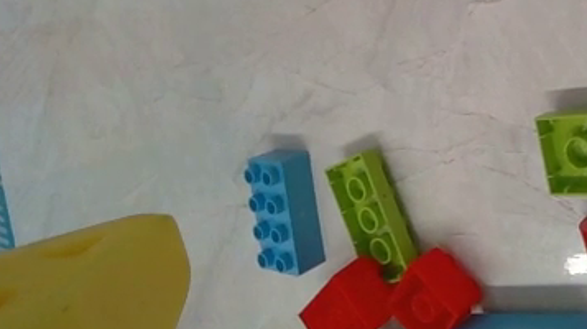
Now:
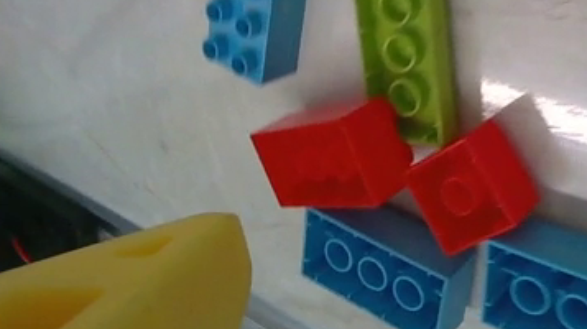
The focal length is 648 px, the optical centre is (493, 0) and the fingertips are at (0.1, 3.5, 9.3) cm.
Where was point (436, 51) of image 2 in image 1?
[386, 210]
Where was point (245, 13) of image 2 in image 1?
[274, 226]
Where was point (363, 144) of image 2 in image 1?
[354, 290]
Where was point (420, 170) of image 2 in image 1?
[397, 298]
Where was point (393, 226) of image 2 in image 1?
out of view
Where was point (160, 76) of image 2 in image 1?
[250, 300]
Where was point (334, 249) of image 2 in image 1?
out of view
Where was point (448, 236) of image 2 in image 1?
out of view
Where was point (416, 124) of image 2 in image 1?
[392, 267]
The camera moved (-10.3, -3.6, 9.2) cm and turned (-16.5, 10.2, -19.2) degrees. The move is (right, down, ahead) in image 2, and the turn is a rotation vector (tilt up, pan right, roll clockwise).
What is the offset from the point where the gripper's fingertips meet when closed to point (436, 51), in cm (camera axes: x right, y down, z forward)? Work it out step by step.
Match in image 1: (386, 210)
Lens distortion: small
Without the rotation = (386, 210) rotated by (16.5, -10.2, 19.2) degrees = (237, -41)
Disparity in x = 237 - 436 = -199 px
Pixels from centre = 237 - 493 = -256 px
Depth = (focal length * move right - pixels from centre * move ahead) / disparity = (648 * (-10.3) - (-256) * 9.2) / (-199) = (-6674.4 - (-2355.2)) / (-199) = -4319.2 / (-199) = 21.7 cm
Right of the camera = (x - centre x) * depth / focal length = (436 - 493) * 21.7 / 648 = -1.9 cm
Down from the camera = (y - centre y) * depth / focal length = (51 - 0) * 21.7 / 648 = 1.7 cm
From the fingertips = (right, down, depth) - fingertips = (-1.9, 1.7, 21.7) - (0.1, 3.5, 9.3) = (-2.0, -1.8, 12.4) cm
Between the fingers? no
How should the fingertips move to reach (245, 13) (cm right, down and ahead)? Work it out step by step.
Match in image 1: (274, 226)
Lens distortion: small
Without the rotation = (274, 226) rotated by (16.5, -10.2, 19.2) degrees = (114, -62)
Disparity in x = 114 - 245 = -131 px
Pixels from centre = 114 - 493 = -379 px
Depth = (focal length * move right - pixels from centre * move ahead) / disparity = (648 * (-10.3) - (-379) * 9.2) / (-131) = (-6674.4 - (-3486.8)) / (-131) = -3187.6 / (-131) = 24.3 cm
Right of the camera = (x - centre x) * depth / focal length = (245 - 493) * 24.3 / 648 = -9.3 cm
Down from the camera = (y - centre y) * depth / focal length = (13 - 0) * 24.3 / 648 = 0.5 cm
From the fingertips = (right, down, depth) - fingertips = (-9.3, 0.5, 24.3) - (0.1, 3.5, 9.3) = (-9.4, -3.0, 15.0) cm
Between the fingers? no
